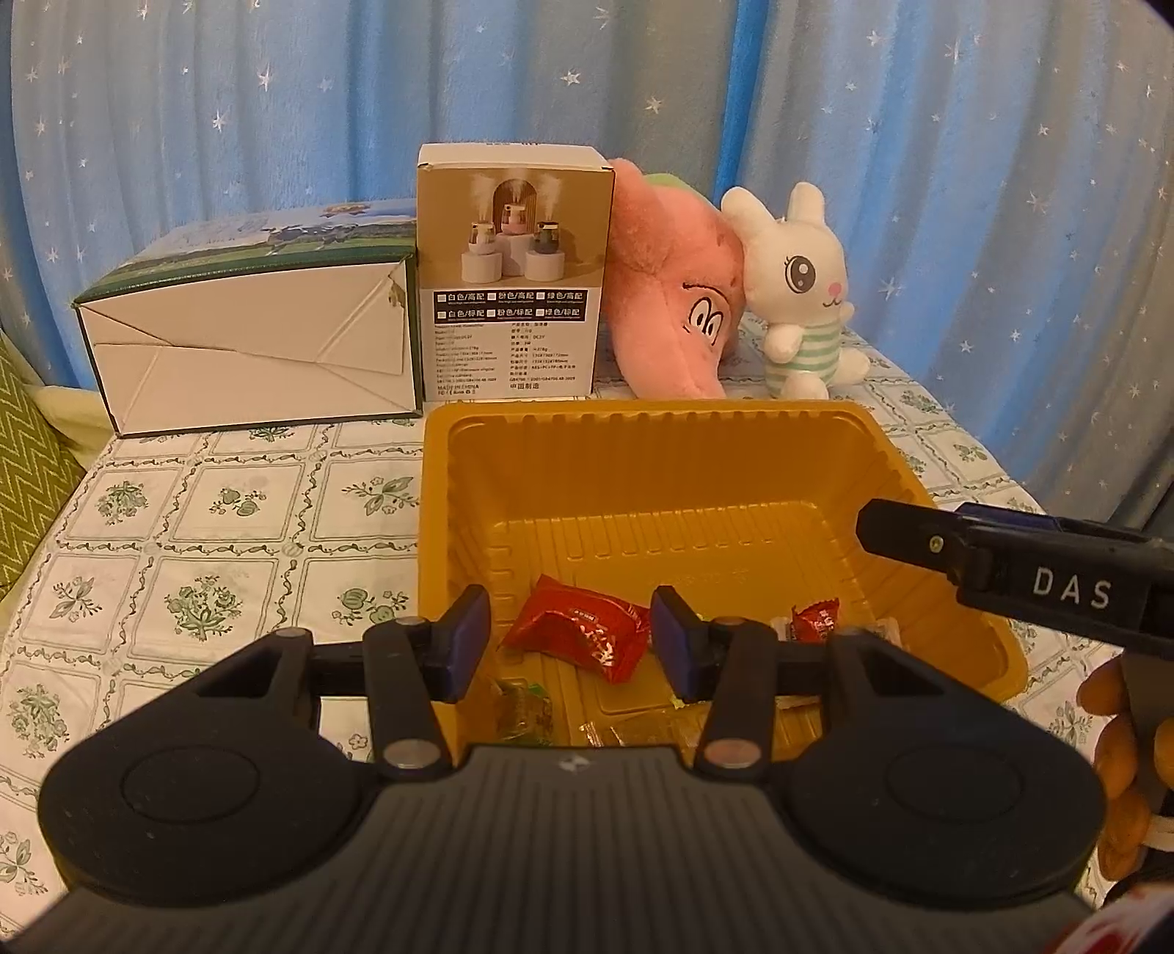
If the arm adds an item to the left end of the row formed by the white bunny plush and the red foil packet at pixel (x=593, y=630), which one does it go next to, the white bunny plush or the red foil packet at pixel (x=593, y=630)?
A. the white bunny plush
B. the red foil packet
B.

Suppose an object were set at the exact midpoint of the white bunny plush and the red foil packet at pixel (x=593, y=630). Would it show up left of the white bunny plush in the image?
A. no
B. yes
B.

